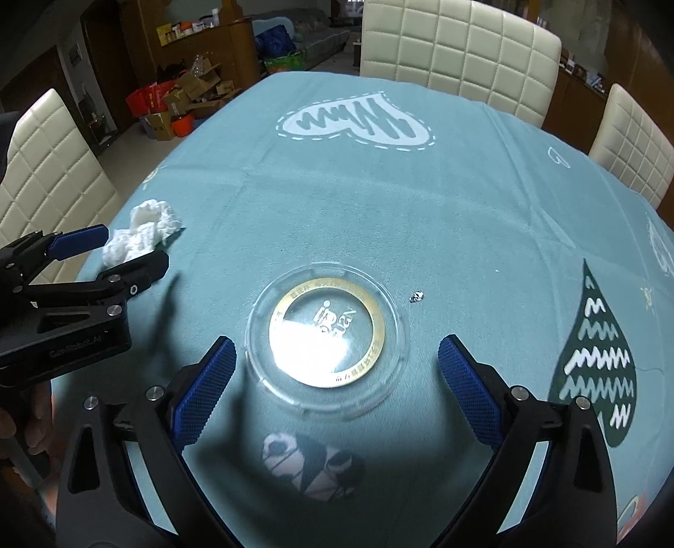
> I'd like the distance from the camera to the tiny shiny scrap. Measure in cm. Round it.
14 centimetres.
> How far into the scene is the surface at (288, 399), counting from the camera, in cm? Round it.
12 centimetres.
> In three-dimensional space, how far apart are the surface at (217, 255) and the surface at (550, 358), in cm? Round it.
23 centimetres.
> Point to the tissue.
(143, 230)
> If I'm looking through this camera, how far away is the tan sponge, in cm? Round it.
Not in the image.
